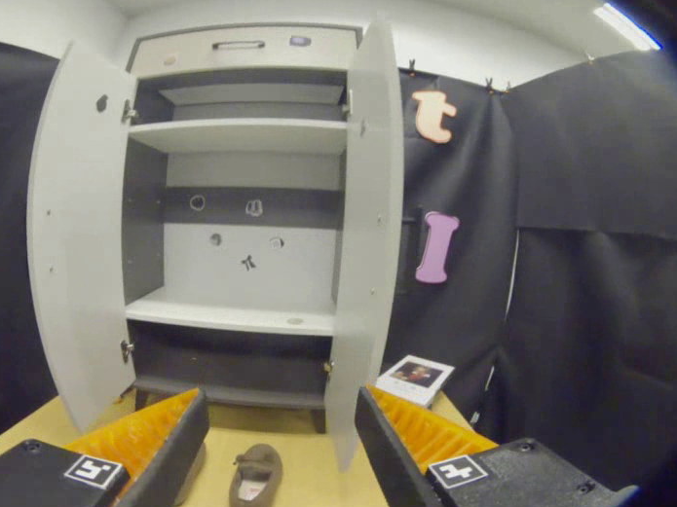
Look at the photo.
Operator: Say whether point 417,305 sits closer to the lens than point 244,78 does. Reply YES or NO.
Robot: NO.
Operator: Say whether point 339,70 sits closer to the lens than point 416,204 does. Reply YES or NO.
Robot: YES.
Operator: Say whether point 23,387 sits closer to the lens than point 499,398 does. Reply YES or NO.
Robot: YES.
